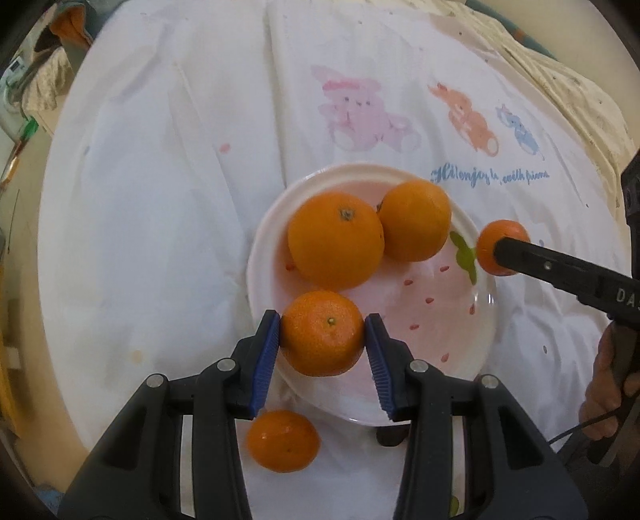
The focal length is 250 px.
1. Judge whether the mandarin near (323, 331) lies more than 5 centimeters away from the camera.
yes
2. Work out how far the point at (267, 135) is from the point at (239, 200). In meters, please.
Roughly 0.072 meters in a straight line.
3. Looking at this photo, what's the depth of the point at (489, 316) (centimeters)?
16.5 centimeters.
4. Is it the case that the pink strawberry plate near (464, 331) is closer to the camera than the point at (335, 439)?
no
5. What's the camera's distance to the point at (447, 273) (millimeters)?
195 millimeters.
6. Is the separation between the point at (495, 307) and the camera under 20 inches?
yes
